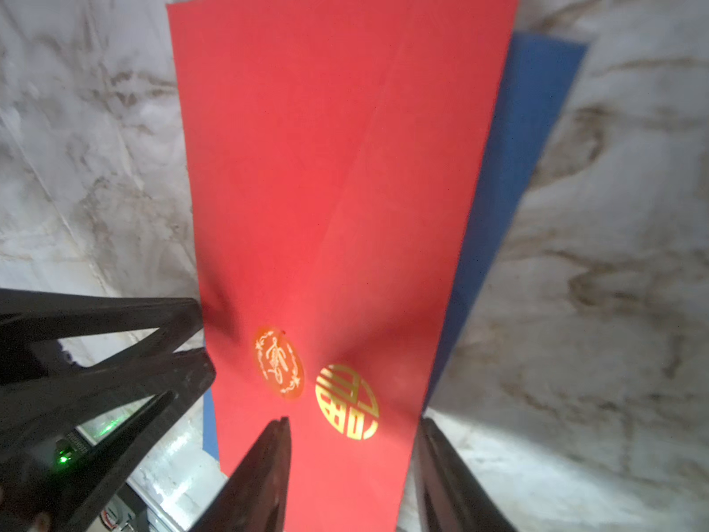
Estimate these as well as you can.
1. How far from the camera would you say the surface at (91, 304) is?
4.5 inches
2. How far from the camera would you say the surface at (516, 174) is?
2.8 inches
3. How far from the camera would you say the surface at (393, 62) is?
2.8 inches
